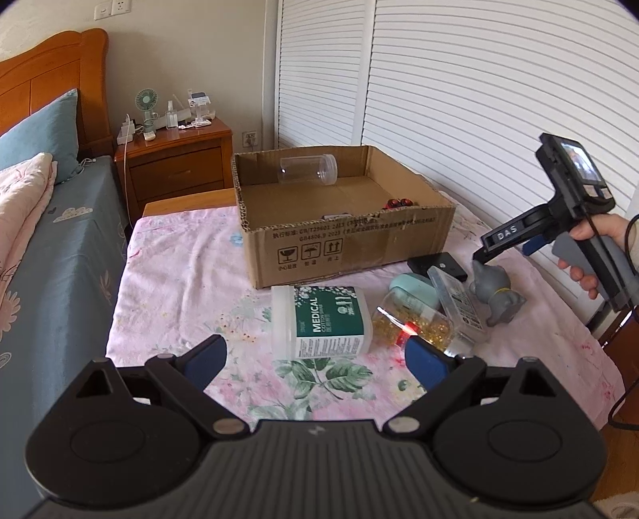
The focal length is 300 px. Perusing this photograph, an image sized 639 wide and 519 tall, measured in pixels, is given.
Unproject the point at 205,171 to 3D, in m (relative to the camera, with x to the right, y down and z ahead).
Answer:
(-0.440, -0.385, 1.082)

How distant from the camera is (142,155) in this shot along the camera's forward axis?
2.921 feet

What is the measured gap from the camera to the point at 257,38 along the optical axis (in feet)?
3.712

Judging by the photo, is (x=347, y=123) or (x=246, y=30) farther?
(x=246, y=30)

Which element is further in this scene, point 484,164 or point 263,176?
point 484,164

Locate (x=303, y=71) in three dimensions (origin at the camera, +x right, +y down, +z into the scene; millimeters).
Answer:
(-55, -832, 1054)

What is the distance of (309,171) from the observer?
46.9 cm

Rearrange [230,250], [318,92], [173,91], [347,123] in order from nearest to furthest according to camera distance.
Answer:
[230,250] < [347,123] < [318,92] < [173,91]

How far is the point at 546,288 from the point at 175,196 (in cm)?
120.7

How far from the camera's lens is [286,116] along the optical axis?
132.0cm

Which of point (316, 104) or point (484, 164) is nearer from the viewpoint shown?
point (484, 164)

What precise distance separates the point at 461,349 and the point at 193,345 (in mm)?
237

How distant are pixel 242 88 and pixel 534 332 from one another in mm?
1538

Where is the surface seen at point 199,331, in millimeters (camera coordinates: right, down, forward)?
(-111, 59, 264)

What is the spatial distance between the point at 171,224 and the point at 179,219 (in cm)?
1.6

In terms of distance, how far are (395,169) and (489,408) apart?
17.21 inches

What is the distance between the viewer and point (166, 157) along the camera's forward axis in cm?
95.2

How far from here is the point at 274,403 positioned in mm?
220

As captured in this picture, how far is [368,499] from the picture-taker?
40 millimetres

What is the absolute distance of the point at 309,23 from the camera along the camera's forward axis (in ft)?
2.916

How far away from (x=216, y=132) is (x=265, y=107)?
0.520 meters

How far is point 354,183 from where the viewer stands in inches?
19.79

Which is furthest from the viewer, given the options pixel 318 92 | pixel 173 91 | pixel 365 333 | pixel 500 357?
pixel 173 91
